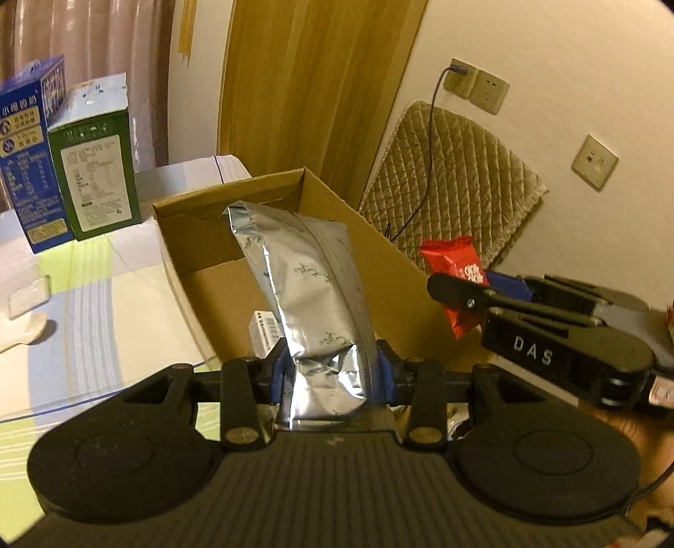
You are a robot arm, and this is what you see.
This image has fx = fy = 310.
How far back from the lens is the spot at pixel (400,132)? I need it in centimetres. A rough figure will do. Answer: 76 cm
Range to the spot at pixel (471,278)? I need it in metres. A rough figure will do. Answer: 0.19 m
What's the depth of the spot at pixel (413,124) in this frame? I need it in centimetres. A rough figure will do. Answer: 72 cm
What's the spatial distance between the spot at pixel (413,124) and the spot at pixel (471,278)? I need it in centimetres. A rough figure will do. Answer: 66 cm
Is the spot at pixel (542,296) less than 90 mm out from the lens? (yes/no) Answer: no
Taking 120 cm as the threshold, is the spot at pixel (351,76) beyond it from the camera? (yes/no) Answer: no
